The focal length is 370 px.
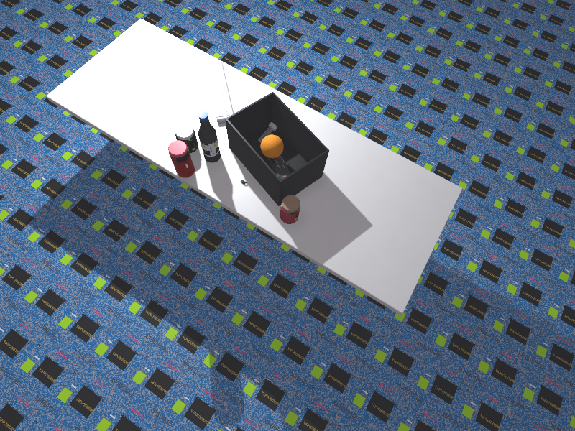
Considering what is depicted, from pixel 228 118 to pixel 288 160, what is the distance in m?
0.27

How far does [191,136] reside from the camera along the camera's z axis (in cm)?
128.6

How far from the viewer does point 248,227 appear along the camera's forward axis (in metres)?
1.91

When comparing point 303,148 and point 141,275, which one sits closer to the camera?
point 303,148

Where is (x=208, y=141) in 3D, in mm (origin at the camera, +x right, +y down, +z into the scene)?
(-264, -247, 1226)

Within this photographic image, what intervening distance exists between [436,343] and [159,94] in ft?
5.38

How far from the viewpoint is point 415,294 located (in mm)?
1819

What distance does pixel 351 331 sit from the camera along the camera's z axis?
172.7 centimetres

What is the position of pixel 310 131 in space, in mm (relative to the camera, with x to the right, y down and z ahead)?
(75, -277, 1221)

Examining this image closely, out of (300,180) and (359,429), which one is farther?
(359,429)

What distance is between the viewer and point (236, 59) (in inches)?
94.06

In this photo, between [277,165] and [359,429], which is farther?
[359,429]

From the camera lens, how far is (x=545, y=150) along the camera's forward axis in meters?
2.23

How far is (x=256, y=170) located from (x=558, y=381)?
1678mm

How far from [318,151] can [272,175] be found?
0.648 feet

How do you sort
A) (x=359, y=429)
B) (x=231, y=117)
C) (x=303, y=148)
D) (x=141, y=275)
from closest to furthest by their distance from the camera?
(x=231, y=117)
(x=303, y=148)
(x=359, y=429)
(x=141, y=275)

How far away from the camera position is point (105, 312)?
1697 mm

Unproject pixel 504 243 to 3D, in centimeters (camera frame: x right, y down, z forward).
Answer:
(115.0, 14.7, 196.1)

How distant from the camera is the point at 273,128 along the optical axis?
1332mm

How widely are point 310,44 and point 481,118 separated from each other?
3.952 feet

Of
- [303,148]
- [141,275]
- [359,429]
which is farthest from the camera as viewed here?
[141,275]

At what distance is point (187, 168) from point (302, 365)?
1009 millimetres

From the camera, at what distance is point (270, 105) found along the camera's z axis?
1.33m
